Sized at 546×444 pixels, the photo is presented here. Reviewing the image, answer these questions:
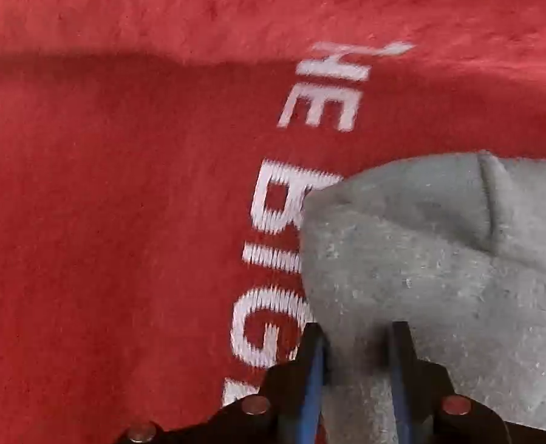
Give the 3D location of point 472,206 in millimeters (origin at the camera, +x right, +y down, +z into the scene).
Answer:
(76, -6, 129)

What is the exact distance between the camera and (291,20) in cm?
14.4

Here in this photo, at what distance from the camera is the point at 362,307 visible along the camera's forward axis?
0.122 meters

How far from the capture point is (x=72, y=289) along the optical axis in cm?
14.2

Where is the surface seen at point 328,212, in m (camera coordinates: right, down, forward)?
(0.021, -0.003, 0.142)

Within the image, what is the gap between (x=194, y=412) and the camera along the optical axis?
0.139m

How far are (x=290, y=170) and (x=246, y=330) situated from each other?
0.230ft

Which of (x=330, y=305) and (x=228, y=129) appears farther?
(x=228, y=129)

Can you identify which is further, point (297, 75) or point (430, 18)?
point (297, 75)

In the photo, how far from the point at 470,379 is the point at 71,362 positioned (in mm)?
157

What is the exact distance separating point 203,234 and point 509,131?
159 mm

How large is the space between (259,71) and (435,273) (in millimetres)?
126

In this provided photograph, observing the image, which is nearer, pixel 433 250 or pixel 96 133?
pixel 433 250

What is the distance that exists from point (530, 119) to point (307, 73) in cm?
12.3

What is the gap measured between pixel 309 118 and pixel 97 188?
0.333ft

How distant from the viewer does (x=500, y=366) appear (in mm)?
107

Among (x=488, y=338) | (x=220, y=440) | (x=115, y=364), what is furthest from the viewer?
(x=115, y=364)

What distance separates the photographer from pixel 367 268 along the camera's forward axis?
126 millimetres

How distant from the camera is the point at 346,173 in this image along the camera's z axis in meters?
0.159

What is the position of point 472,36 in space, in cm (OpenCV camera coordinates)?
(8.0, -8.1, 12.8)

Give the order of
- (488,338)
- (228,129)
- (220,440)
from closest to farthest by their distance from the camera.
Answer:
(220,440)
(488,338)
(228,129)

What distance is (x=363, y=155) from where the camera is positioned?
0.162m

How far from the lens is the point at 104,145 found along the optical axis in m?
0.158
